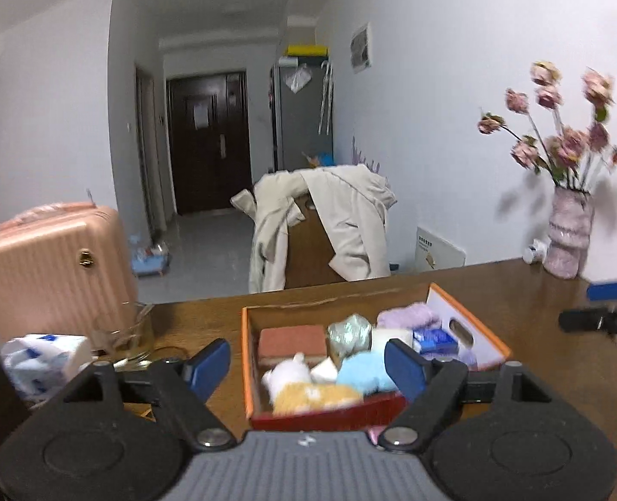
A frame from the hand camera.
- the surface at x=432, y=210/the surface at x=55, y=266 closer to camera: The surface at x=55, y=266
- estimated 3D distance, the surface at x=236, y=258 to the surface at x=55, y=266: 2.538 m
- viewer distance to the surface at x=414, y=14: 1.280 m
- spatial distance the surface at x=414, y=14 to the surface at x=432, y=210: 1.076 m
- farther from camera (the surface at x=125, y=388 vs the surface at x=236, y=258): The surface at x=236, y=258
- distance camera to the surface at x=84, y=391: 0.074 m
- the surface at x=491, y=183 z-depth: 1.064 m
